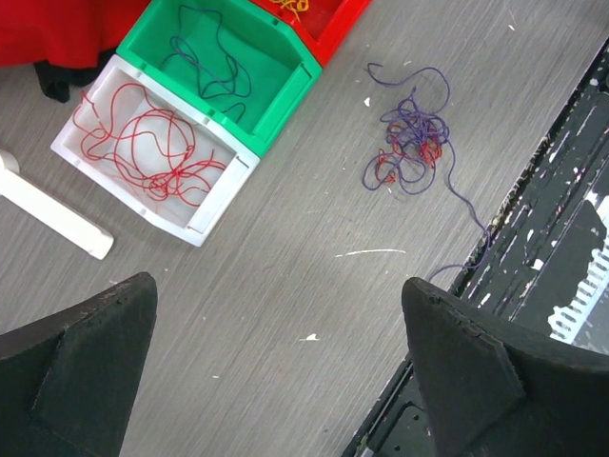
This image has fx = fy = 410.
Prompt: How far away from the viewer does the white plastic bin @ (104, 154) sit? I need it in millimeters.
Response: Estimated at 491 millimeters.

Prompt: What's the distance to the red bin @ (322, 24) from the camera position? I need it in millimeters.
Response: Depth: 485 millimeters.

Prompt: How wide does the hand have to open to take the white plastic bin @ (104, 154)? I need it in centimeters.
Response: Maybe 11.8 centimeters.

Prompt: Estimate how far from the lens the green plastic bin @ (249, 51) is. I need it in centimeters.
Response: 48.9 centimeters.

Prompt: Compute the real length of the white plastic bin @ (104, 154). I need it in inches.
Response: close to 7.3 inches

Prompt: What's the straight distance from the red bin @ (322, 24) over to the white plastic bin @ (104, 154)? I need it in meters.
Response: Looks like 0.303 meters.

